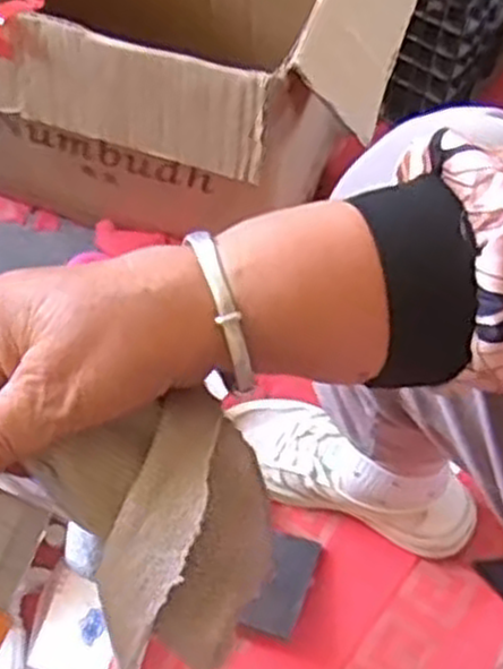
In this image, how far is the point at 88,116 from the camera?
2.377ft

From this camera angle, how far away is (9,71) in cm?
73.1

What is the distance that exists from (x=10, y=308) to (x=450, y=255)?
15.5 centimetres

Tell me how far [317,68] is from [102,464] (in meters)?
0.442

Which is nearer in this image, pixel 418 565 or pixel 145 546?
pixel 145 546

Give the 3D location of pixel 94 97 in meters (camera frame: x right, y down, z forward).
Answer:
(-0.127, -0.191, 0.709)

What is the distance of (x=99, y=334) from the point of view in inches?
11.30

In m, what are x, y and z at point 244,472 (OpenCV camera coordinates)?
(-0.003, 0.051, 0.330)

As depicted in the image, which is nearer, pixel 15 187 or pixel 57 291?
pixel 57 291

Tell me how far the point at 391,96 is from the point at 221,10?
222mm

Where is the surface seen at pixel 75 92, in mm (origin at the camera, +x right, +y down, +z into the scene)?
(-144, -197, 715)

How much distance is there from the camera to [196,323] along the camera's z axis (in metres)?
0.294

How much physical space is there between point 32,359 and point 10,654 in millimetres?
544

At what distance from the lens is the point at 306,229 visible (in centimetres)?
30.8

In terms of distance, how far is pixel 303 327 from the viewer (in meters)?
0.303

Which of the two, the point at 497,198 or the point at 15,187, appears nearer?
the point at 497,198

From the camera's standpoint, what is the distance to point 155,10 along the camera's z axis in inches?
35.74

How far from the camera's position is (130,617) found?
0.311 metres

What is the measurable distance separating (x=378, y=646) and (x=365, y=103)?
18.05 inches

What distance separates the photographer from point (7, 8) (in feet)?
2.299

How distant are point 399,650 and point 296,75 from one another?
1.603 ft

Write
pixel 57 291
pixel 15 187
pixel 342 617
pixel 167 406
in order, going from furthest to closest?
1. pixel 15 187
2. pixel 342 617
3. pixel 167 406
4. pixel 57 291

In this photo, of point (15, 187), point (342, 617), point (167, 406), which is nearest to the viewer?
point (167, 406)
